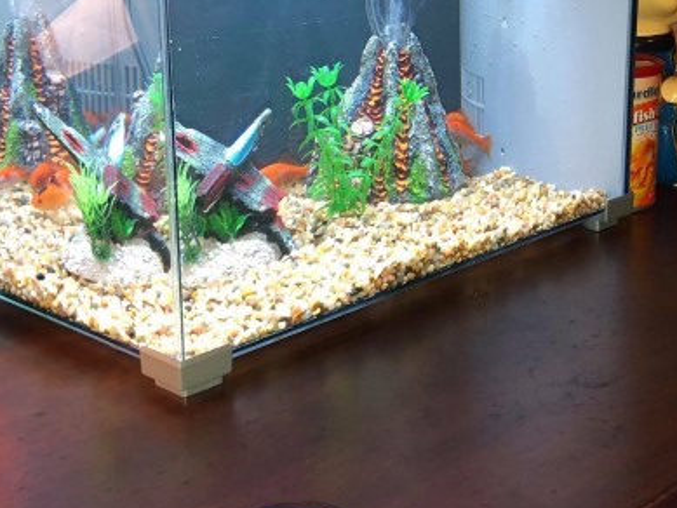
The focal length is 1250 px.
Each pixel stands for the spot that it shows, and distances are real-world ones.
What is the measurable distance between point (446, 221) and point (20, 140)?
14.5 inches

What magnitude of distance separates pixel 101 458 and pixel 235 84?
281 millimetres

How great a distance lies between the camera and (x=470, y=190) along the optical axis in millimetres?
1164

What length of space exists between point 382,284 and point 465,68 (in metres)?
0.25

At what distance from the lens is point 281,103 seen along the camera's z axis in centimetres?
97

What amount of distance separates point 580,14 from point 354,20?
0.28 m

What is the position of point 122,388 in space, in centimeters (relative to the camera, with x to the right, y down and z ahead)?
(-15, 9, 89)

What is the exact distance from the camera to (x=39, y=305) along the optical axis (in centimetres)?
100

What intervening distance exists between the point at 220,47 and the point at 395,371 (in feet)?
0.87

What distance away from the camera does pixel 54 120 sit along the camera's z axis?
982 millimetres

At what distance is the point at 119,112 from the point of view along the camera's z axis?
2.95ft

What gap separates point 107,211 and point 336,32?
23 centimetres

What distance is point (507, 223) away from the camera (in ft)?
3.75

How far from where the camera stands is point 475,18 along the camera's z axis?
1141 millimetres

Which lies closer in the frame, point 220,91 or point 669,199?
point 220,91

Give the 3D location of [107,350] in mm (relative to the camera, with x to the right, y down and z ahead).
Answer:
(-171, 71, 952)

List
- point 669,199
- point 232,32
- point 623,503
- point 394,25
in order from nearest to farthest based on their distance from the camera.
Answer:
point 623,503 < point 232,32 < point 394,25 < point 669,199

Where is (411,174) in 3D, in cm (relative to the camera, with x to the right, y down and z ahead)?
(7, -7, 111)

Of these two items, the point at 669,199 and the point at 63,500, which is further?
the point at 669,199

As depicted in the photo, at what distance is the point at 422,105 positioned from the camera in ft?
3.64

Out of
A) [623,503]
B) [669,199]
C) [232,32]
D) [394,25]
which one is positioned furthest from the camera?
[669,199]

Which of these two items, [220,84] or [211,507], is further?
[220,84]

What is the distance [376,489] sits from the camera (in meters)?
0.76
